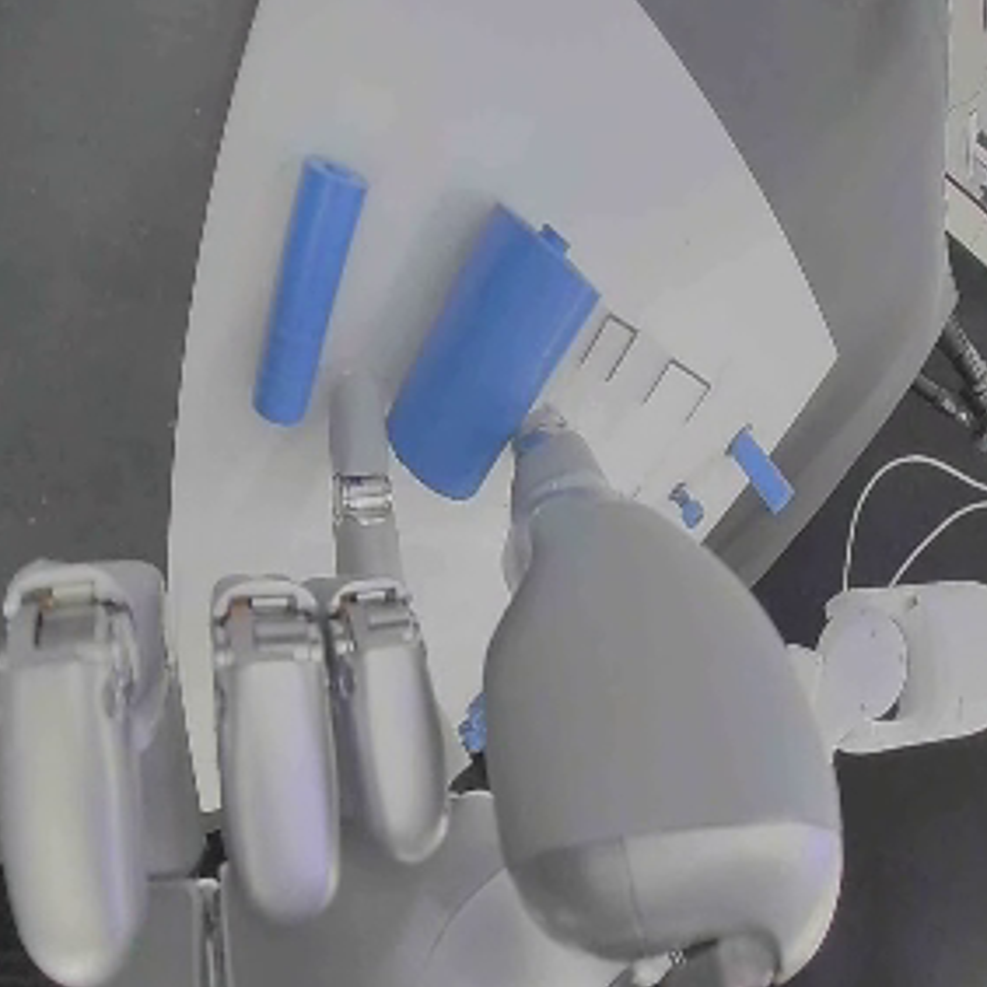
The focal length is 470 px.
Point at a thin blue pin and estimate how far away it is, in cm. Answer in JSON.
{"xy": [309, 292], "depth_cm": 9.4}
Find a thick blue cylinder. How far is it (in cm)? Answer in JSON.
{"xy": [491, 348], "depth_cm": 11.2}
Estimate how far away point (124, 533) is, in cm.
12.7
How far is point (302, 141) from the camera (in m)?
0.085
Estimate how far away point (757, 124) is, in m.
0.134
